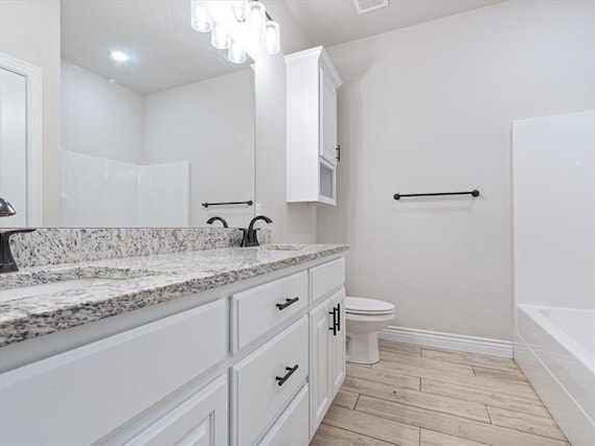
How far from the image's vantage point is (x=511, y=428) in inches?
59.8

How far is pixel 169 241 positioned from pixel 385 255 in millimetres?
1900

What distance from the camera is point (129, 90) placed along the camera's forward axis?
1140mm

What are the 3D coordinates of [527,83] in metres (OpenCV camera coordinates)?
(1.62, -0.99, 2.31)

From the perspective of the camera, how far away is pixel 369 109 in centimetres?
275

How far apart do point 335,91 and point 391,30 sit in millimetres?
717

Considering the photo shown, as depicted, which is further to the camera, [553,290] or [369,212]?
[369,212]

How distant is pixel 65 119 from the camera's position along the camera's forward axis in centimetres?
93

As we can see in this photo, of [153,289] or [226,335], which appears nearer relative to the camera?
[153,289]

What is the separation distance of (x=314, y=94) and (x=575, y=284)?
211 cm

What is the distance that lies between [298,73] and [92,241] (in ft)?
6.05

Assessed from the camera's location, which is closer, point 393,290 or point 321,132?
point 321,132

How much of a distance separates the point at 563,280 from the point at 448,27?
6.59ft

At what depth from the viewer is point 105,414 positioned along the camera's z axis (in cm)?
43

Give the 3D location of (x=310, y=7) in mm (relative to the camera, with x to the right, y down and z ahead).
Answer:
(90, -1625, 2389)

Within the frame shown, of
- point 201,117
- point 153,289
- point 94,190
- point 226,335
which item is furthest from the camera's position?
point 201,117

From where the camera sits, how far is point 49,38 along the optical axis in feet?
2.90

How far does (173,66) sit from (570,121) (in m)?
2.44

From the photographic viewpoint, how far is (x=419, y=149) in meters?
2.58

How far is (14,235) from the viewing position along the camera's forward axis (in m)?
0.76

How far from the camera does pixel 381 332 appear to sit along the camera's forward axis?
2668 mm

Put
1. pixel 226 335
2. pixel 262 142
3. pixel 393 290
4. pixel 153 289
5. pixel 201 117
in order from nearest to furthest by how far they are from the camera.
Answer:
pixel 153 289
pixel 226 335
pixel 201 117
pixel 262 142
pixel 393 290

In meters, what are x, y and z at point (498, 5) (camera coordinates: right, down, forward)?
(1.46, -1.58, 2.37)
